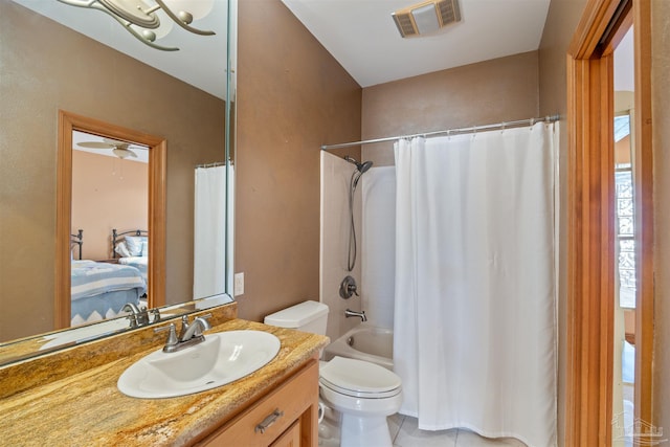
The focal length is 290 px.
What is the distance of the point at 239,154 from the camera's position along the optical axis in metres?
1.46

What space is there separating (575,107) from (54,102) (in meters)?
1.88

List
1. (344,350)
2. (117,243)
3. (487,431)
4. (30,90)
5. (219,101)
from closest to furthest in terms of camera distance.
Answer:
(30,90) → (117,243) → (219,101) → (487,431) → (344,350)

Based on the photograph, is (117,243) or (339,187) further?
(339,187)

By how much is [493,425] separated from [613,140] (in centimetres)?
162

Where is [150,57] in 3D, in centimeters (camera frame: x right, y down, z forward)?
(-72, -65, 113)

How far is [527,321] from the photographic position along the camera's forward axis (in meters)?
1.63

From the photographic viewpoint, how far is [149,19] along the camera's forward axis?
113cm

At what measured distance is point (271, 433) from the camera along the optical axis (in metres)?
0.87

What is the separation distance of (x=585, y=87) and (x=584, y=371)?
3.78 feet

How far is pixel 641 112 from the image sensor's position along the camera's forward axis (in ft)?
1.93

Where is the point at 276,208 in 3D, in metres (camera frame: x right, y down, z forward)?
(-0.34, -0.09, 1.72)

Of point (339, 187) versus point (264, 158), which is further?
point (339, 187)

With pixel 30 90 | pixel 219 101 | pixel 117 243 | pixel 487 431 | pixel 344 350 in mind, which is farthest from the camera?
pixel 344 350

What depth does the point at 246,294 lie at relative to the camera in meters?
1.51

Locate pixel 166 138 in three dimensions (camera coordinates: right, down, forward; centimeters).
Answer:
(-70, -35, 121)

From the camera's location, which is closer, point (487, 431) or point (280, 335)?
point (280, 335)

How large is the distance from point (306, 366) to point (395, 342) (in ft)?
3.39

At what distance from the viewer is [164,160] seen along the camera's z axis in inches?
47.7

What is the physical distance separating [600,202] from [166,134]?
5.83 feet

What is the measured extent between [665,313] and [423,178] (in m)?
1.44

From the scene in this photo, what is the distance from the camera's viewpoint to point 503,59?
2.35 m

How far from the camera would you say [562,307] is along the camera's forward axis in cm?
146
